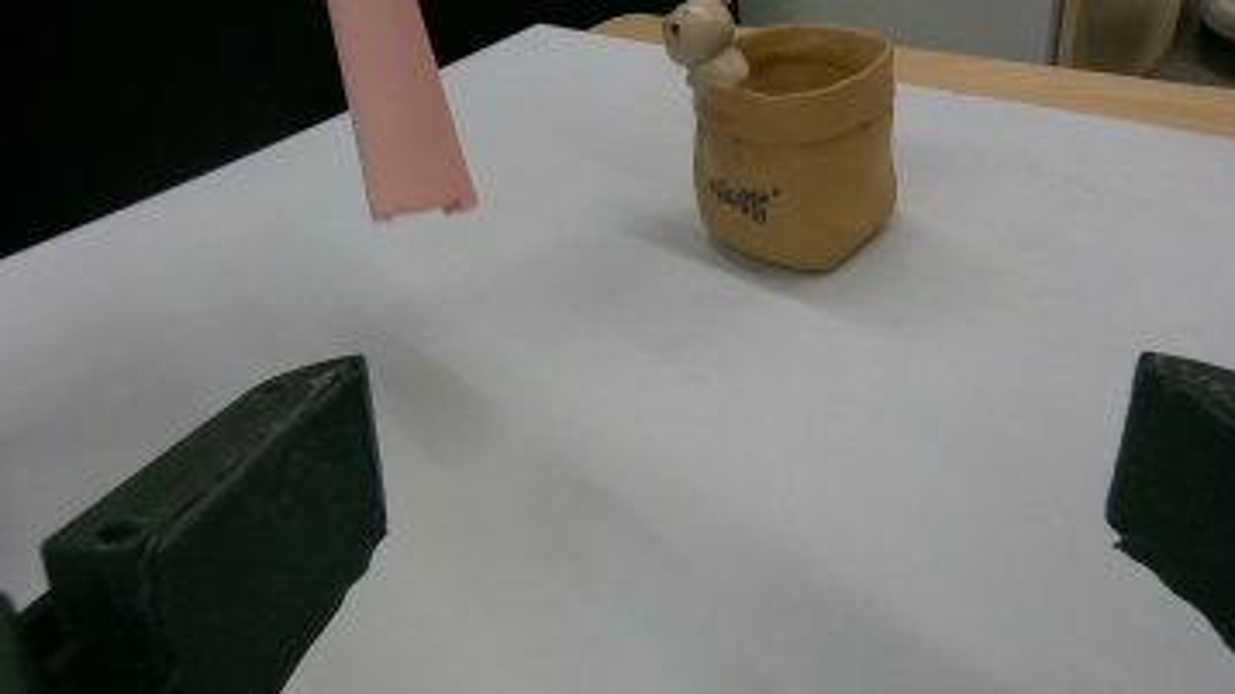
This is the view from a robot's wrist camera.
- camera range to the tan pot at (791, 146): 27.0 cm
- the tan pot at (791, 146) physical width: 7.6 cm
